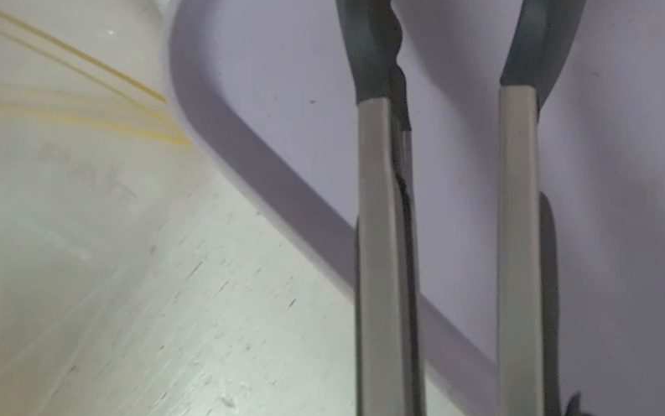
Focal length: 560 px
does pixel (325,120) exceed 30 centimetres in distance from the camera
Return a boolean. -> False
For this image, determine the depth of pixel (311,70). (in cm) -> Approx. 15.8 centimetres.
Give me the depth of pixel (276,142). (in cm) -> Approx. 15.9 centimetres.
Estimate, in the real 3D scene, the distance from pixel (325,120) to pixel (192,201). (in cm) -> Approx. 4.2 centimetres.
